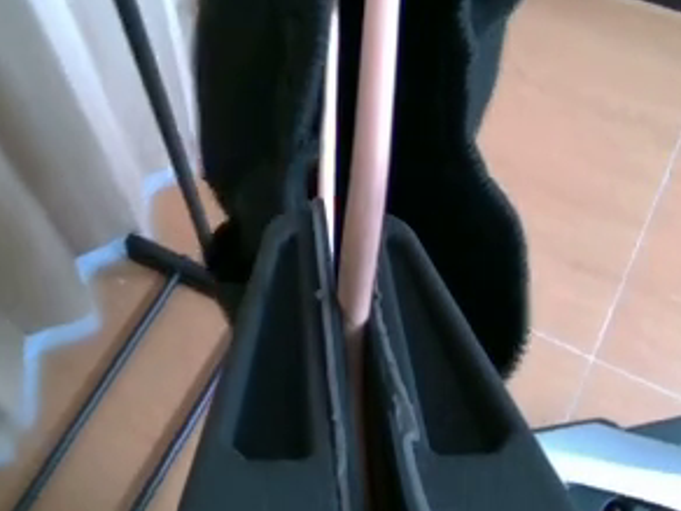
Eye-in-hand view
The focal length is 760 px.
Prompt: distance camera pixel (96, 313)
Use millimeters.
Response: 1360 mm

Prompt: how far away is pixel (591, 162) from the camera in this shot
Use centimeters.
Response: 150 cm

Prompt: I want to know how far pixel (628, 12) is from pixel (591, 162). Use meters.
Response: 0.41 m

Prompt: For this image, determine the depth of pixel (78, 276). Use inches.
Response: 53 in

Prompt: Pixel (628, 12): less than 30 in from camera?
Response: no

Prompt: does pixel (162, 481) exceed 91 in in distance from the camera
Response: no

